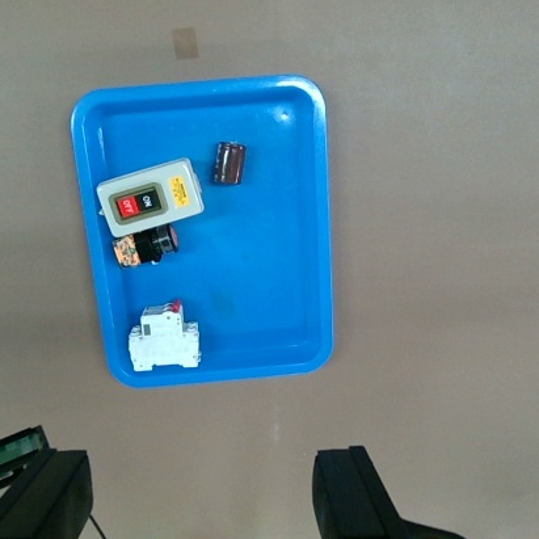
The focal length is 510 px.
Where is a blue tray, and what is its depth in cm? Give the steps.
Position in the image: (249, 272)
Edges: (195, 83), (218, 381)
Apparent span = sqrt((218 - 195)**2 + (381 - 83)**2) = 299 px
Physical span ~ 32.9 cm
Depth = focal length * physical span / apparent span = 510 * 32.9 / 299 = 56.1 cm
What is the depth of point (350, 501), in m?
0.147
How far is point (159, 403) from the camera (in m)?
0.636
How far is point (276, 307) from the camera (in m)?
0.609
